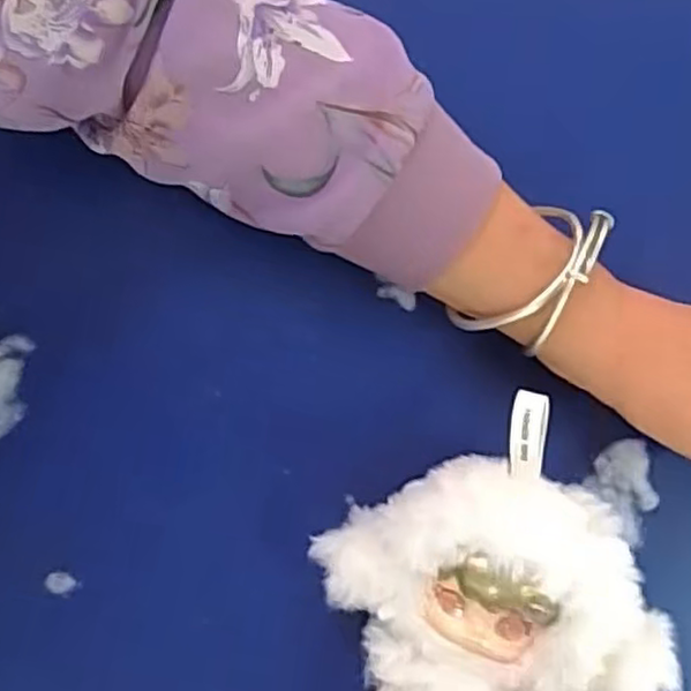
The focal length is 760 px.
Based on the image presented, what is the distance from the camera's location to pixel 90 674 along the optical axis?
1.070 ft

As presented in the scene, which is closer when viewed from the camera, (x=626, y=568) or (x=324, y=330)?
(x=626, y=568)

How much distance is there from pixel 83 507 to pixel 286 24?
0.219 m

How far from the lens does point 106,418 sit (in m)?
0.340

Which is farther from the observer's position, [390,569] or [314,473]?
[314,473]

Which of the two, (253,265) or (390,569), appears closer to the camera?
(390,569)

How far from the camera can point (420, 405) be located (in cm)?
34.0

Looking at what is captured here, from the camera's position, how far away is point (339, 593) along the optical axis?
1.033ft

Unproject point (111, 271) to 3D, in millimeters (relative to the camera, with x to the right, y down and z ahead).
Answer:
(-106, -34, 340)

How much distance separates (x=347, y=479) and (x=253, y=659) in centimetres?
8.1

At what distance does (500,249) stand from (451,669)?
158 millimetres

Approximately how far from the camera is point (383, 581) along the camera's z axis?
0.998 feet

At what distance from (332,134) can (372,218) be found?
0.036 metres

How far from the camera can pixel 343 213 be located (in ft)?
0.975

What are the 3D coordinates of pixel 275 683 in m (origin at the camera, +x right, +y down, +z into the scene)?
(-0.030, 0.136, 0.338)

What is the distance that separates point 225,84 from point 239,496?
0.577ft

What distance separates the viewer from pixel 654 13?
0.442 metres

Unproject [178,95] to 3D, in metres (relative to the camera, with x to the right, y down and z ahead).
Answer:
(-0.064, -0.095, 0.277)

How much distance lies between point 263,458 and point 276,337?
5.3 centimetres

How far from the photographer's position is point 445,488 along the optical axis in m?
0.300

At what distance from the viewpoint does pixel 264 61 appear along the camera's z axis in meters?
0.277
